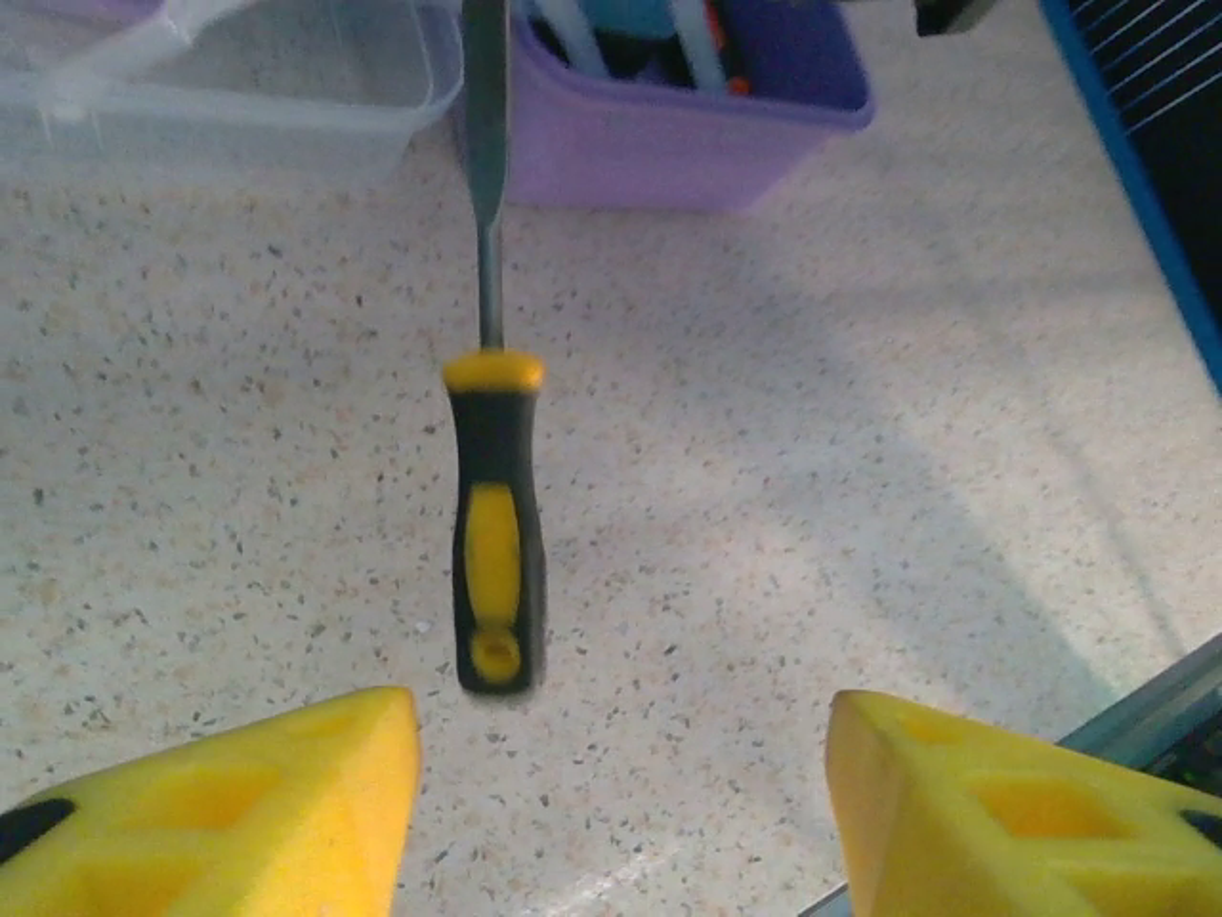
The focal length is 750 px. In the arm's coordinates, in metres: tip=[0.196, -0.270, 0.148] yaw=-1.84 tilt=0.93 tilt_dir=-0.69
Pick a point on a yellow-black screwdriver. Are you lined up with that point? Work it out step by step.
Yellow-black screwdriver: pixel (493, 383)
Going straight down, the gripper lands at: (384, 727)
Gap right in the picture ≈ -0.015 m (as if seen from straight overhead; perspective puts the point's pixel right of the landing spot)
Gap up in the picture ≈ 0.052 m
Picture right, in the arm's axes = (cos(yaw), sin(yaw)) = (cos(-1.84), sin(-1.84)) = (-0.266, -0.964)
Picture up, in the arm's axes = (-sin(yaw), cos(yaw)) = (0.964, -0.266)
Move = gap right × picture right + gap up × picture up = -0.015 × (-0.266, -0.964) + 0.052 × (0.964, -0.266) = (0.054, 0.001) m
New position = tip + move = (0.196, -0.270) + (0.054, 0.001) = (0.250, -0.269) m
Length of the move = √(0.054² + 0.001²) = 0.054 m
Lined up (within 0.02 m)? 0.054 ≥ 0.02, so no
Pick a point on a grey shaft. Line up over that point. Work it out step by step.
Grey shaft: pixel (482, 128)
Going straight down, the gripper lands at: (384, 727)
Gap right in the picture ≈ -0.025 m (as if seen from straight overhead; perspective puts the point's pixel right of the landing spot)
Gap up in the picture ≈ 0.083 m
Picture right, in the arm's axes = (cos(yaw), sin(yaw)) = (cos(-1.84), sin(-1.84)) = (-0.266, -0.964)
Picture up, in the arm's axes = (-sin(yaw), cos(yaw)) = (0.964, -0.266)
Move = gap right × picture right + gap up × picture up = -0.025 × (-0.266, -0.964) + 0.083 × (0.964, -0.266) = (0.087, 0.002) m
New position = tip + move = (0.196, -0.270) + (0.087, 0.002) = (0.283, -0.268) m
Length of the move = √(0.087² + 0.002²) = 0.087 m
Lined up already (within 0.02 m)? 0.087 ≥ 0.02, so no
